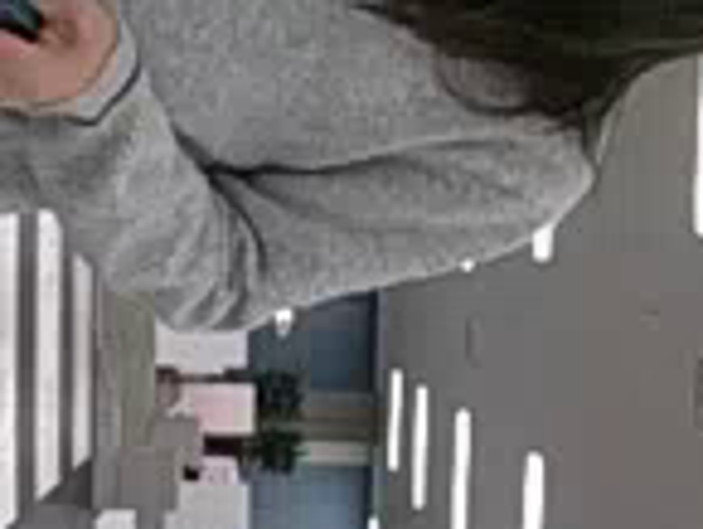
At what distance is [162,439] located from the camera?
777.4 centimetres

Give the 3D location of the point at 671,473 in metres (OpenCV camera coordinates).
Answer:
(1.225, 0.838, 4.504)

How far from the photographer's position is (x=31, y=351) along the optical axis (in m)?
4.716

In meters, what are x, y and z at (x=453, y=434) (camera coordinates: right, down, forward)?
(0.827, 1.474, 9.422)

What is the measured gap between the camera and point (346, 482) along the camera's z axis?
583.41 inches

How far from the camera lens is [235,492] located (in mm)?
11274

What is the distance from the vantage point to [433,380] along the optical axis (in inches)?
410.37

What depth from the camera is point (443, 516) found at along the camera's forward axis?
9.754 m

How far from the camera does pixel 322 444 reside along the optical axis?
586.93 inches

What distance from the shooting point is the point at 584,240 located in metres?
5.885

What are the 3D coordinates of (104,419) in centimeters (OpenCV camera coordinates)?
(-157.4, 98.7, 655.6)

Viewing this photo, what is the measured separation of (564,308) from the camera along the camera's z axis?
6225 mm
